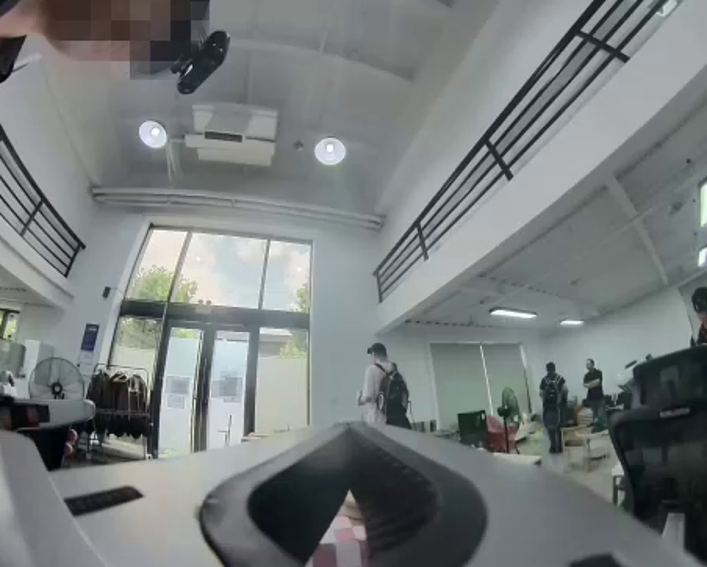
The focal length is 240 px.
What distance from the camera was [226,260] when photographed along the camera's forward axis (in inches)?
169.96

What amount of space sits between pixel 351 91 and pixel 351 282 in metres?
3.511

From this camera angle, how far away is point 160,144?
3035 millimetres

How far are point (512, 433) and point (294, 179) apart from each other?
731.3cm

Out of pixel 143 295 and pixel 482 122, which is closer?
pixel 482 122

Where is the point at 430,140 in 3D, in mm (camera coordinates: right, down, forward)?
(1218, -2293, 3416)

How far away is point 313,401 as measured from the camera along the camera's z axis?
341.6 cm

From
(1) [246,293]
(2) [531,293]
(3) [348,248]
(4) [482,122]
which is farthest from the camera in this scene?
(3) [348,248]

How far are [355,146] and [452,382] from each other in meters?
5.248

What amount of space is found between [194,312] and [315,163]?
150.04 inches

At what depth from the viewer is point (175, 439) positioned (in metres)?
2.660

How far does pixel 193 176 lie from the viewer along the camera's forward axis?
173.43 inches

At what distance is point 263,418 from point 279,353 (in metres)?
1.129

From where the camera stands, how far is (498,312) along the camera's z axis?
3.297m

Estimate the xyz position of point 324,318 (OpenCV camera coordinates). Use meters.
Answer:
(-0.515, 0.624, 4.136)

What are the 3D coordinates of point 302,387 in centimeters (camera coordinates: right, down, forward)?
(-86.0, 174.4, 367.1)

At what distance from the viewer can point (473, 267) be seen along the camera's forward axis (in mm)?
2317

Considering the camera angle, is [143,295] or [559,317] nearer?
[143,295]

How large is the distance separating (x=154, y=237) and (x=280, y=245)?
274.3 cm

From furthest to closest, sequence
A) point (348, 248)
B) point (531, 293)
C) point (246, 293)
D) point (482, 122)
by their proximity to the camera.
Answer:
point (348, 248) > point (246, 293) > point (531, 293) > point (482, 122)

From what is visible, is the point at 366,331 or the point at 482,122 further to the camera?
the point at 366,331

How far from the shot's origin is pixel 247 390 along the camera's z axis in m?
3.371

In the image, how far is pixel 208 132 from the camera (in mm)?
2865
